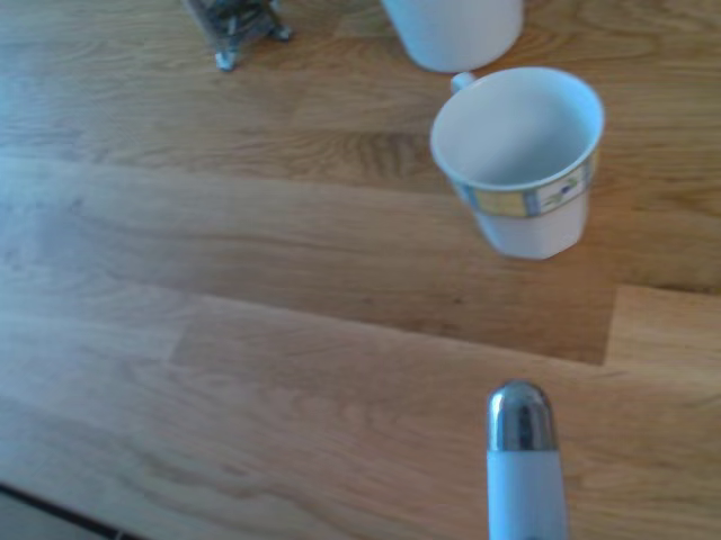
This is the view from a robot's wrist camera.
> What is the distance between the camera and the cup at pixel 525,156?
0.399 m.
> When you look at this picture and think about how far things are from the camera, which would you say is nearer, the spot at 27,143 or the spot at 105,304?
The spot at 105,304.
> please estimate depth for the spot at 330,504
0.334 m.
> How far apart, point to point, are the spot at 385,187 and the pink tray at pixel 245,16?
No pink tray in view, so I can't say.
